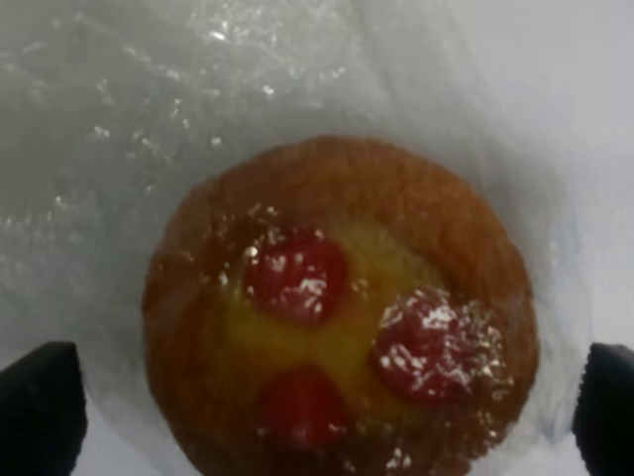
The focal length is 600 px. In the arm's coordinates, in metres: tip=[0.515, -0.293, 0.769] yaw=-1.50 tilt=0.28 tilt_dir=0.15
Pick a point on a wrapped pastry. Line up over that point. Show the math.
Wrapped pastry: pixel (342, 307)
Spot straight below the gripper: (331, 388)
Error right in the image ≈ 0.001 m
Error up in the image ≈ 0.019 m
Image right, in the arm's axes = (cos(yaw), sin(yaw)) = (cos(-1.50), sin(-1.50)) = (0.071, -0.997)
Image up, in the arm's axes = (-sin(yaw), cos(yaw)) = (0.997, 0.071)
Move = error right × image right + error up × image up = 0.001 × (0.071, -0.997) + 0.019 × (0.997, 0.071) = (0.019, 0.000) m
New position = tip + move = (0.515, -0.293) + (0.019, 0.000) = (0.534, -0.293) m
Distance to move = √(0.019² + 0.000²) = 0.019 m
Lined up before the move (within 0.02 m)? 0.019 < 0.02, so yes
